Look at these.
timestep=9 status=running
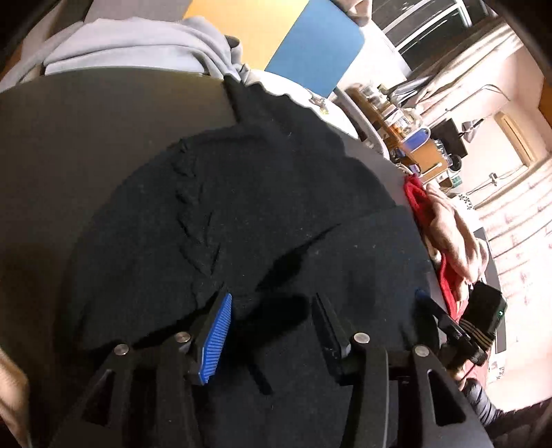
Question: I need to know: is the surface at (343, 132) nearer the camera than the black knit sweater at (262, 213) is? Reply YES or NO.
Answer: NO

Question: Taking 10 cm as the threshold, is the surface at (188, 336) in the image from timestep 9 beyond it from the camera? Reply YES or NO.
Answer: NO

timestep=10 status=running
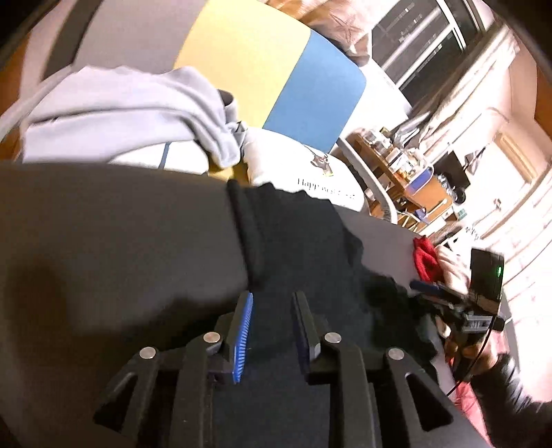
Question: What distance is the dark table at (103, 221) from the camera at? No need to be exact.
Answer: About 15 cm.

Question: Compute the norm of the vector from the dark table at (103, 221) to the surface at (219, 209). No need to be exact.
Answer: I'd say 13 cm.

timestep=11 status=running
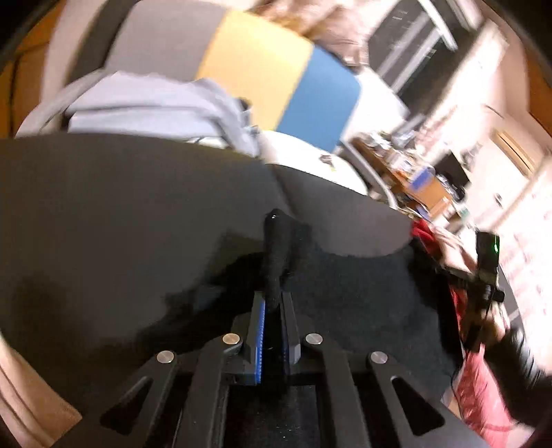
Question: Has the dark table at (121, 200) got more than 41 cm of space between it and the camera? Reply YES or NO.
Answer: NO

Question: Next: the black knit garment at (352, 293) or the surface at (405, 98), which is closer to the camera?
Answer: It looks like the black knit garment at (352, 293) is nearer.

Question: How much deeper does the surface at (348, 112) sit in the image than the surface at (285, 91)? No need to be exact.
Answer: My estimate is 17 cm.

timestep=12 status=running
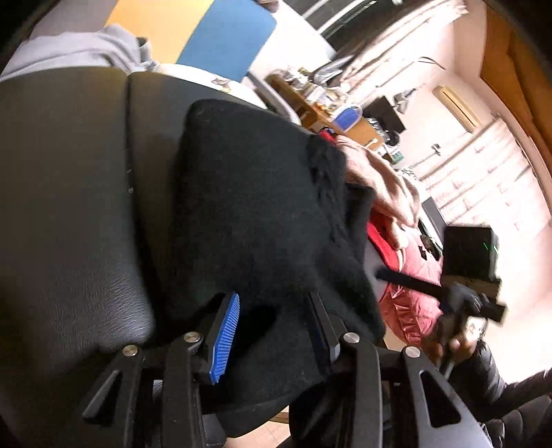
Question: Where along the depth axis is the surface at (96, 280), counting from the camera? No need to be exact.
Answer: I'd say 11 cm.

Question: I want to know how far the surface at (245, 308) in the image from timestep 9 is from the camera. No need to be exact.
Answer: It's 13 cm away.

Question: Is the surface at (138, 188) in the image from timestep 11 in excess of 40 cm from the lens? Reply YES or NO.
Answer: NO

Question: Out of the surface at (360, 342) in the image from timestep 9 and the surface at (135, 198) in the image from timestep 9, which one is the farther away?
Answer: The surface at (135, 198) in the image from timestep 9 is further away.

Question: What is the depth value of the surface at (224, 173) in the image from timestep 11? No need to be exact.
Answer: That's 28 cm.

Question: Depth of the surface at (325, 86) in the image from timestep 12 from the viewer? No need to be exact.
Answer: The camera is 132 cm from the surface at (325, 86) in the image from timestep 12.

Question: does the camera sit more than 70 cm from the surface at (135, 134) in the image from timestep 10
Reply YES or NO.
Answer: NO

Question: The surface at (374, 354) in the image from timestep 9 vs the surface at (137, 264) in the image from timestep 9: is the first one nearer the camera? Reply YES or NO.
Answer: YES

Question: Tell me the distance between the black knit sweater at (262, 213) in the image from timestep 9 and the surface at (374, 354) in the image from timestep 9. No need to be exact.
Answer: Close to 13 cm.

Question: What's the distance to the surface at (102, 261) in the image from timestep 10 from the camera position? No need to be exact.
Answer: Roughly 14 cm.

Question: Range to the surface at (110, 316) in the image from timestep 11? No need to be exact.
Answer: Close to 11 cm.

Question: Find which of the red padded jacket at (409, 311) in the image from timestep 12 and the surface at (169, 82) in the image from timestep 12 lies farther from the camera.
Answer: The more distant is the red padded jacket at (409, 311) in the image from timestep 12.

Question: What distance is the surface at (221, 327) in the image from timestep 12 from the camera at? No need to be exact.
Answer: It's about 8 cm away.

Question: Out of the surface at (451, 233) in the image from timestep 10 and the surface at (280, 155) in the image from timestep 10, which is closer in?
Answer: It's the surface at (280, 155) in the image from timestep 10.

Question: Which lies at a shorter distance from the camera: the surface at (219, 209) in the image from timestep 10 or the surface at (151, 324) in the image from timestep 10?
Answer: It looks like the surface at (151, 324) in the image from timestep 10 is nearer.

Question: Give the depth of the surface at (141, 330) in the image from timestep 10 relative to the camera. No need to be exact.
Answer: 13 cm or so.

